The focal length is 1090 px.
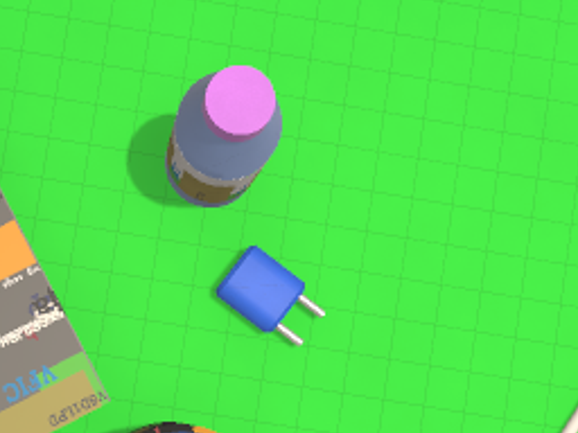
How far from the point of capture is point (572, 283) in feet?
2.009

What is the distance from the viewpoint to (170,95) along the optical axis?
1.940ft

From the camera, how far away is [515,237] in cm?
61.1

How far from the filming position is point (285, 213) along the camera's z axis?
0.591 metres

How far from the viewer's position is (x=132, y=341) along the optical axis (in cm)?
56.5

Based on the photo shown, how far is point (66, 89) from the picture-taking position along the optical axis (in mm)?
582
